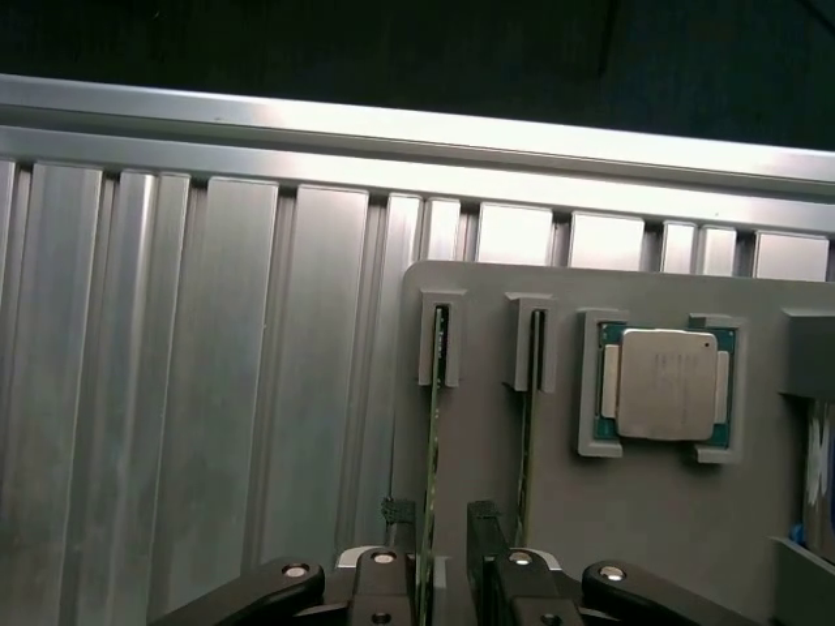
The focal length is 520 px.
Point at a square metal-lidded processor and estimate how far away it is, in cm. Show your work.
Pixel: (668, 365)
Endpoints: (664, 440), (670, 330)
Size in pixels = √((670 - 664)² + (440 - 330)²) = 110 px
True size ≈ 4.3 cm
Distance from the camera = focal length × true size / size in pixels = 520 × 4.3 / 110 = 20.3 cm
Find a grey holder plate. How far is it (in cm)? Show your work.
Pixel: (697, 522)
Endpoints: (395, 439), (802, 461)
Size in pixels = √((802 - 395)² + (461 - 439)²) = 408 px
True size ≈ 16.9 cm
Distance from the camera = focal length × true size / size in pixels = 520 × 16.9 / 408 = 21.5 cm
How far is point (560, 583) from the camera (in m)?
0.107
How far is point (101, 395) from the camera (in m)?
0.224
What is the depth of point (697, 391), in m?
0.198
